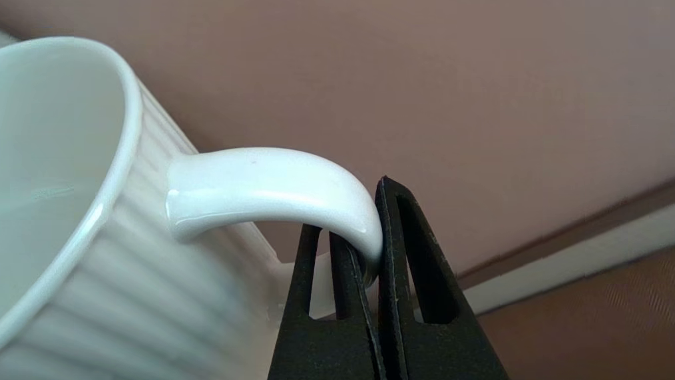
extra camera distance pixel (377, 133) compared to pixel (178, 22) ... 0.05 m
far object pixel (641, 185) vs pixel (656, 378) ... pixel (656, 378)
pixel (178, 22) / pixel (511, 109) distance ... 0.25 m
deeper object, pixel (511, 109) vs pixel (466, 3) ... pixel (511, 109)
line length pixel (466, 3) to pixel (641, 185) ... 0.22 m
